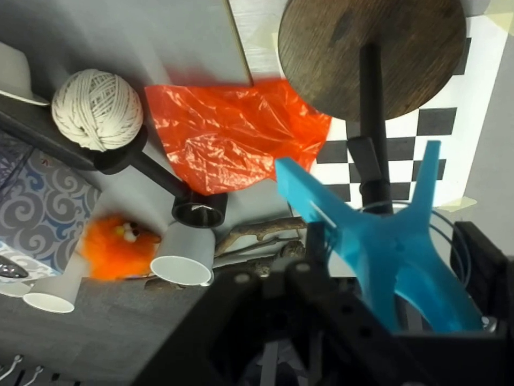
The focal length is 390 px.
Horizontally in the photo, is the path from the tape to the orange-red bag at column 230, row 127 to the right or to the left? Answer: left
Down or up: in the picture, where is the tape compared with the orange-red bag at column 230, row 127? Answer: down
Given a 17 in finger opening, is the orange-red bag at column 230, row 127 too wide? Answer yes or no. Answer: no
